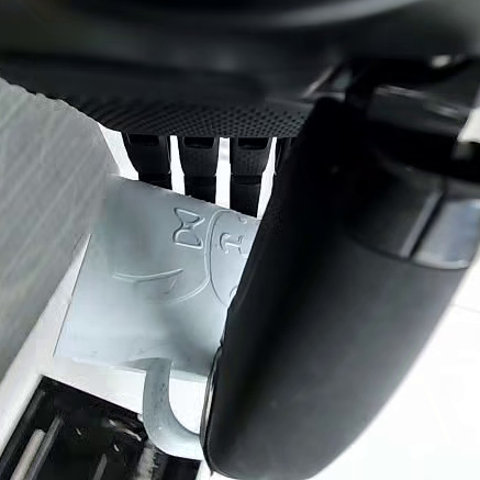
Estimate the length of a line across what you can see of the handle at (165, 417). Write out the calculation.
True span ≈ 2.7 cm
Endpoints: (147, 369), (181, 457)
Apparent span = √((181 - 147)² + (457 - 369)²) = 94 px
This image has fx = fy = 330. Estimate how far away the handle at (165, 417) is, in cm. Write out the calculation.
Distance = focal length × true span / apparent span = 330 × 2.7 / 94 = 9.5 cm
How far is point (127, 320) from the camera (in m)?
0.11
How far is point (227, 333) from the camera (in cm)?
6.2
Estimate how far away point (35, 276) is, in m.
1.11
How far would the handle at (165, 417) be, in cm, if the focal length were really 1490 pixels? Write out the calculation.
Distance = focal length × true span / apparent span = 1490 × 2.7 / 94 = 42.8 cm
